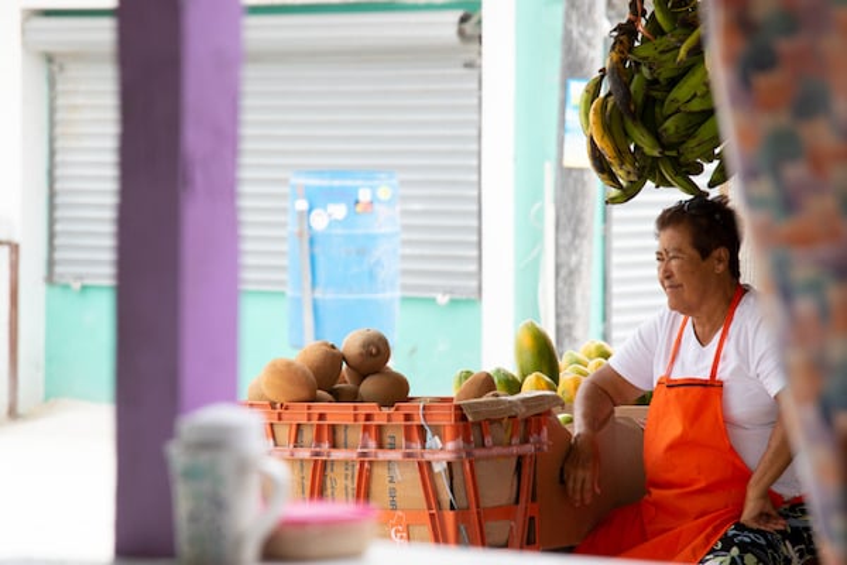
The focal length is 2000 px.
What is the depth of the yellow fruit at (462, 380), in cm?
744.3
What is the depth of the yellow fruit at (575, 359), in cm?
829.2
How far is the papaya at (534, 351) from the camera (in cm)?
804.4
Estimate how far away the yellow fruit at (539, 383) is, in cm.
741.4
